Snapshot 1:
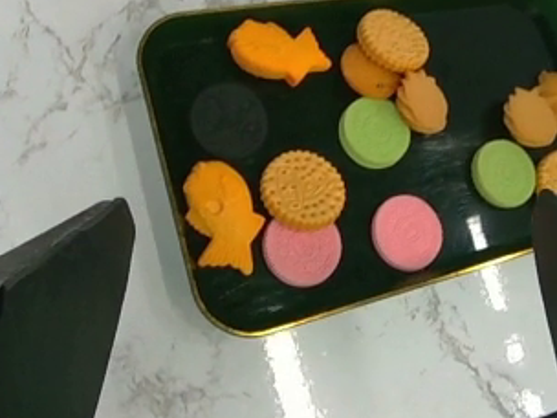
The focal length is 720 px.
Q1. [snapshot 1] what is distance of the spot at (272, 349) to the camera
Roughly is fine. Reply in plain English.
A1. Roughly 0.40 meters.

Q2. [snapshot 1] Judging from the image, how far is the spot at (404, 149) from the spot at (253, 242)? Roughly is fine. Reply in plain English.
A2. roughly 0.11 meters

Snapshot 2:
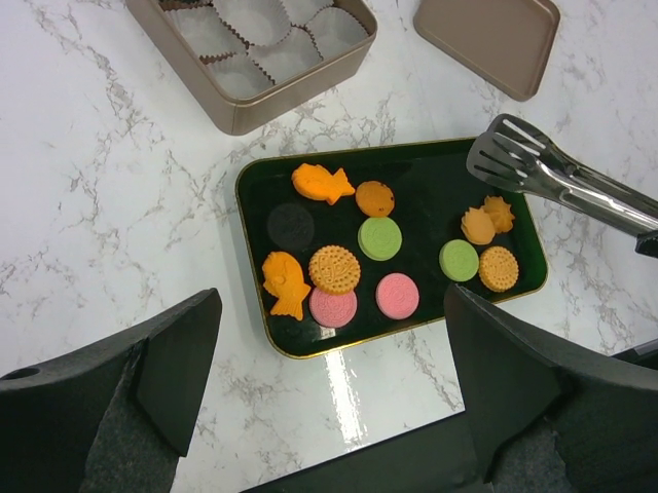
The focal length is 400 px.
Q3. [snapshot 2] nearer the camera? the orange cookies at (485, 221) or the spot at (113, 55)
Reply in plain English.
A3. Closer: the spot at (113, 55)

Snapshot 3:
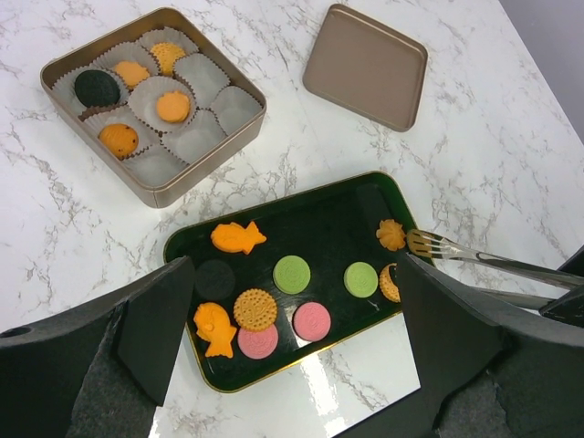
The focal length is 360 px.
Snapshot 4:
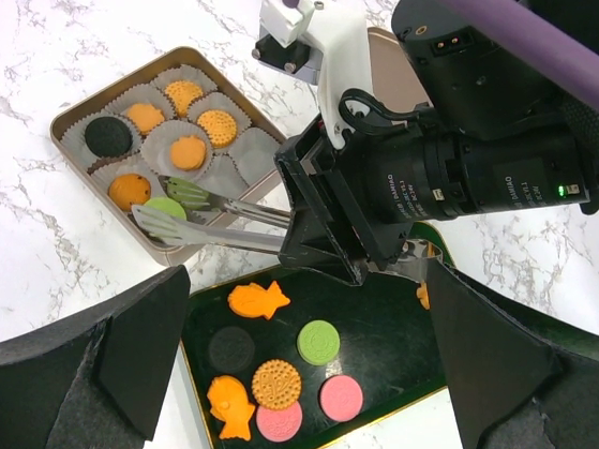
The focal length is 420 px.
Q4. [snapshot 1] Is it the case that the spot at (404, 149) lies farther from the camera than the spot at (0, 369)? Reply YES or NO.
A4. YES

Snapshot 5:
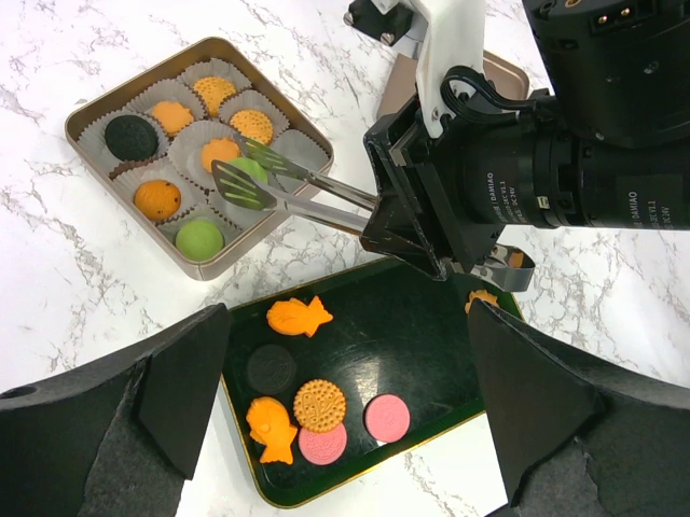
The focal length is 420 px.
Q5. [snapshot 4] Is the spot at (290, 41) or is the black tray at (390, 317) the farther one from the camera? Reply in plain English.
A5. The black tray at (390, 317) sits farther back.

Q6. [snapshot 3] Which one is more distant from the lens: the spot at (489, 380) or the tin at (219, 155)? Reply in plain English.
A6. Farther: the tin at (219, 155)

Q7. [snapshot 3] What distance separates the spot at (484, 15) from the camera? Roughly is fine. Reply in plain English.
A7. Maybe 0.70 meters.

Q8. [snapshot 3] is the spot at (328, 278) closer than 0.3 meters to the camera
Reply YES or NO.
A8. NO

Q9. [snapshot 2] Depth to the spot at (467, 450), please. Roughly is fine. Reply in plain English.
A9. Close to 0.38 meters.

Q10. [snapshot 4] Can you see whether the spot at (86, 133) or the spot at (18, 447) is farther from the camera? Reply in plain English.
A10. The spot at (86, 133) is further.

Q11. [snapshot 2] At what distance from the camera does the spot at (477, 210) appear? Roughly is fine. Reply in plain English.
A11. I'd say 0.43 meters.

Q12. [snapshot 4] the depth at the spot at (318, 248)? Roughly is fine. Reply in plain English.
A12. It's 0.28 meters away.

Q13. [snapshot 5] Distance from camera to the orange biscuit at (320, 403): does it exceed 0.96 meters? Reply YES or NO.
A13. NO

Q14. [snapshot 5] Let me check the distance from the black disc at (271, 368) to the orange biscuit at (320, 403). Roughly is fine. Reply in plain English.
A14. About 0.06 meters apart.

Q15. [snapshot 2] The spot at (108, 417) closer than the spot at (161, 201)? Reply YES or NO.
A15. YES

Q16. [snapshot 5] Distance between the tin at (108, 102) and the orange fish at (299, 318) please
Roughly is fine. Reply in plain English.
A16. It's about 0.27 meters.

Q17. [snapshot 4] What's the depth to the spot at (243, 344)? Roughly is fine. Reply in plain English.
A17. Estimated at 0.42 meters.

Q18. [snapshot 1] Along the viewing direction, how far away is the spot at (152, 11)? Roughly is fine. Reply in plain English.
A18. Around 0.42 meters.

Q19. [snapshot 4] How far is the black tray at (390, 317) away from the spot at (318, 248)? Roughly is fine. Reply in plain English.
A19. Around 0.23 meters, point to point.

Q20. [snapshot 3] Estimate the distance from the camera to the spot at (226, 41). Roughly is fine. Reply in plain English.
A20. 0.51 meters.

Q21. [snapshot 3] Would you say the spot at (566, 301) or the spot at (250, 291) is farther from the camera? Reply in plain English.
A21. The spot at (250, 291) is further.

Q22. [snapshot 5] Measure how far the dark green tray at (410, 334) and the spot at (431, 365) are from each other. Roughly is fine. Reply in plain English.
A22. The distance is about 0.04 meters.

